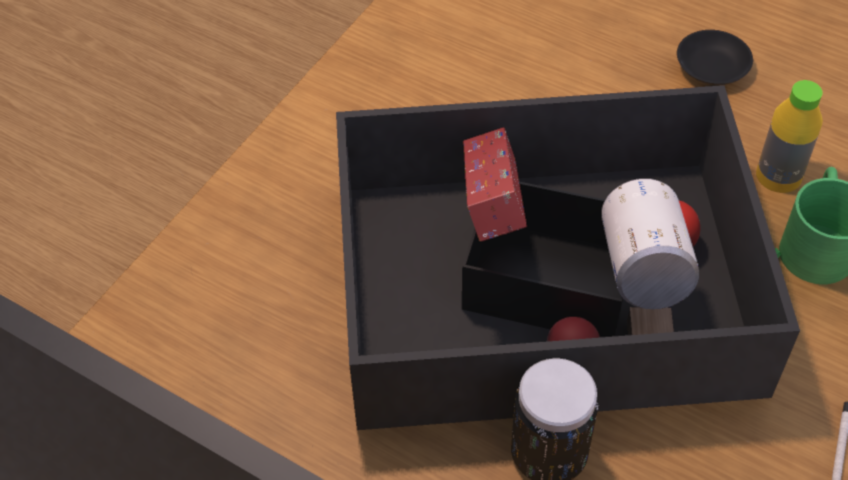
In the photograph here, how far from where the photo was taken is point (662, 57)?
1481 mm

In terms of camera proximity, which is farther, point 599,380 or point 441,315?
point 441,315

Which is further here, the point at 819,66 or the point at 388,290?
the point at 819,66

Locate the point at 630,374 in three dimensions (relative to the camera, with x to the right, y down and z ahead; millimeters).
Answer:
(189, 123, 1147)

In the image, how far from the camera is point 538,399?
3.532ft

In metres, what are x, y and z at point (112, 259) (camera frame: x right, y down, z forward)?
(-0.617, 0.039, 2.482)

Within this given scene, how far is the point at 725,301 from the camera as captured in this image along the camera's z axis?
4.164 feet

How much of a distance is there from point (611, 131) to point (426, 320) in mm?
282

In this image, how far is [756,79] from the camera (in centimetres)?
145.8

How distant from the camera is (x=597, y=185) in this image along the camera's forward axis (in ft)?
4.468

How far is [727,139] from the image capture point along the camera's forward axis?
1262 millimetres

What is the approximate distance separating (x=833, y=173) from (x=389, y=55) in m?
0.527

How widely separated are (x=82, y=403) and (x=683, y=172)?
0.751m

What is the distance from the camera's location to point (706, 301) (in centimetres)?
127.0

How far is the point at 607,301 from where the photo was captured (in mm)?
1187

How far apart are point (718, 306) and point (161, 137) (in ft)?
5.489

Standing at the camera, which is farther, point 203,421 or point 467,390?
point 467,390
